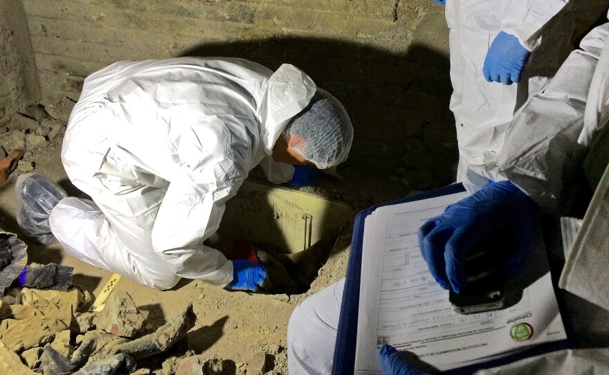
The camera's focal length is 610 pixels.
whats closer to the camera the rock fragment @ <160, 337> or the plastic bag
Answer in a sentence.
The rock fragment is in front.

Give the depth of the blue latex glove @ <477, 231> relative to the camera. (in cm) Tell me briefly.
97 cm.

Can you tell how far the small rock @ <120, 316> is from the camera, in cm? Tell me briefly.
Looks like 156 cm.

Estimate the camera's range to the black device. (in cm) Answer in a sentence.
It's roughly 97 cm from the lens.

